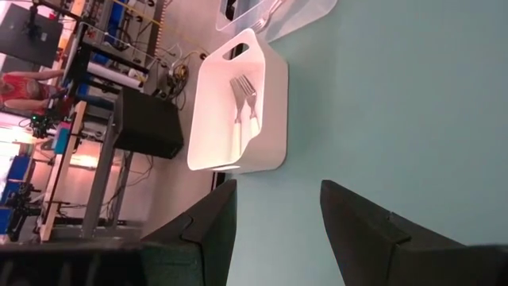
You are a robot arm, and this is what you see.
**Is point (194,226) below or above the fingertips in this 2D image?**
below

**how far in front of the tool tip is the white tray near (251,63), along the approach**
32.9 centimeters

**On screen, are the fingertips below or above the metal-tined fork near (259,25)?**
below

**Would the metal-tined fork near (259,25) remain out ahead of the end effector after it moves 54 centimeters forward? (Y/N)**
N

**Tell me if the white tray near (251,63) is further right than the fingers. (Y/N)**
N

